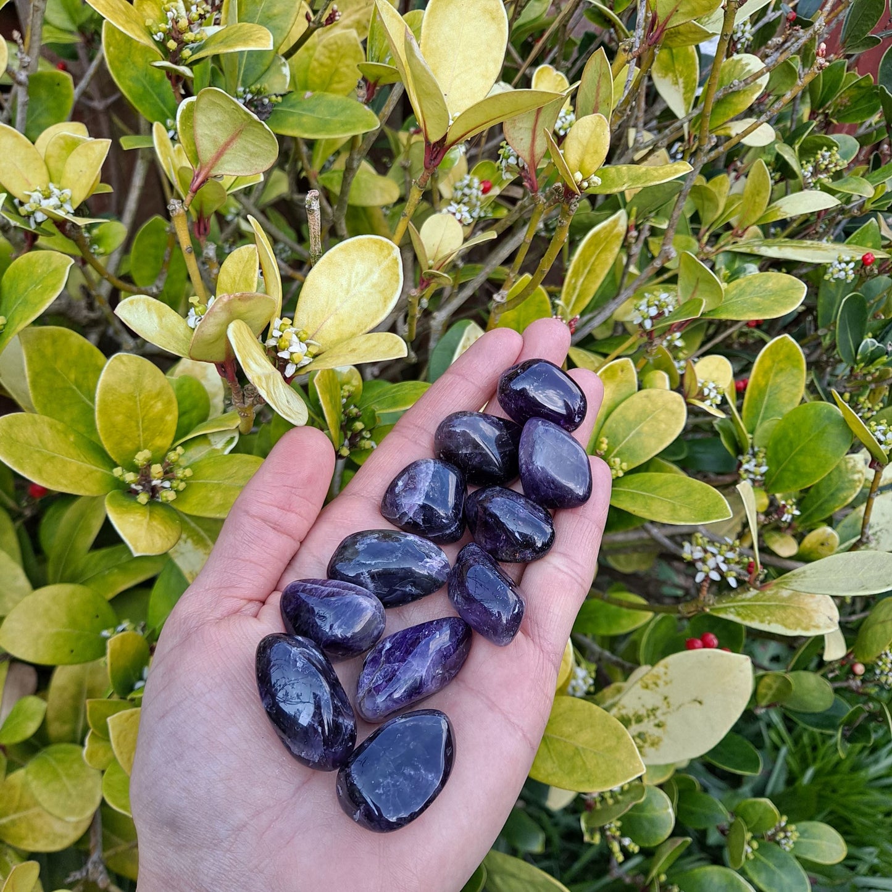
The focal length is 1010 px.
camera to the dark amethyst tumbled stone located at (304, 701) distance pls
Use m. 0.280m, roughly.
Using depth, how far is the flower cluster located at (155, 476) from the green leaf located at (684, 703), in m? ~0.189m
Give me the range from the camera to the flower cluster located at (155, 476). Use m. About 0.303m.
Where along the depth axis is the green leaf located at (684, 703), counting from the camera, in m? Roughly 0.341m.
Say the depth of pixel (504, 698). Use m. Somewhere near 0.304m.
